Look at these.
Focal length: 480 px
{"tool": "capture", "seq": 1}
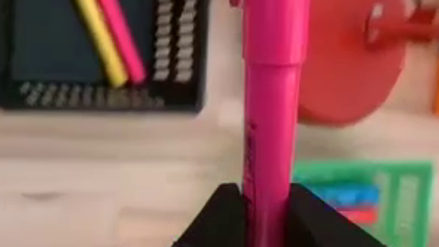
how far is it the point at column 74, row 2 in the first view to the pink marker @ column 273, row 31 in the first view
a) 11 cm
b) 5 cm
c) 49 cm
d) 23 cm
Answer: d
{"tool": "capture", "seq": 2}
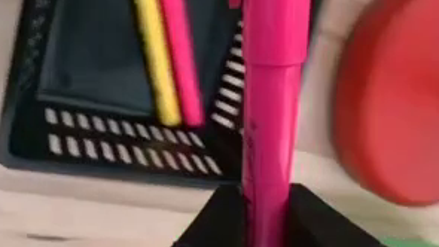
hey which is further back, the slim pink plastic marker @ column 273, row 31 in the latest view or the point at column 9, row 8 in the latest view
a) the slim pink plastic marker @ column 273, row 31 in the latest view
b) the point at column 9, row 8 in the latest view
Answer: b
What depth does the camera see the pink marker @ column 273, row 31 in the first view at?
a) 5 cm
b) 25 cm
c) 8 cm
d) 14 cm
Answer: c
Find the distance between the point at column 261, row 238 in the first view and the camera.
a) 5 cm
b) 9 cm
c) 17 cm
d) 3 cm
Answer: b
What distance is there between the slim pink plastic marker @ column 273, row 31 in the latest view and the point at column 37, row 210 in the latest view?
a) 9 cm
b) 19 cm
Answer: b
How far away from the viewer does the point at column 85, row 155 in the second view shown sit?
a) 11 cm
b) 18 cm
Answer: b
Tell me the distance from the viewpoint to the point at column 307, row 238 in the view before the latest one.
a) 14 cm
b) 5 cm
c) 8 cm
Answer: c
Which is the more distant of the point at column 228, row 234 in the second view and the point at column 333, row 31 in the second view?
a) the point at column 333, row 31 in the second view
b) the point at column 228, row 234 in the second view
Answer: a
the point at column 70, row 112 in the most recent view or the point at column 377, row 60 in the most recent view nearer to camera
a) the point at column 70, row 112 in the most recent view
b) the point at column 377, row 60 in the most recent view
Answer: a
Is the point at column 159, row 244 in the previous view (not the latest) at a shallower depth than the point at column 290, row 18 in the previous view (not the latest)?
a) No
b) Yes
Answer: a
